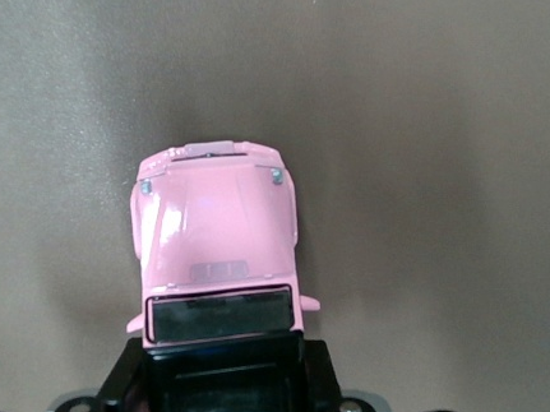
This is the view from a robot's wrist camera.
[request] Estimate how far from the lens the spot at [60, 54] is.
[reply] 6.2 inches.
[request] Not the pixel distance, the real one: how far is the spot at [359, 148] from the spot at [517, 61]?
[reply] 2.7 inches.
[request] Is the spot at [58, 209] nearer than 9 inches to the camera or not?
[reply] Yes.
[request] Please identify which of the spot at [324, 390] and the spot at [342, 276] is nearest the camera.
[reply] The spot at [324, 390].
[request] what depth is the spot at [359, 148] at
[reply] 7.0 inches.
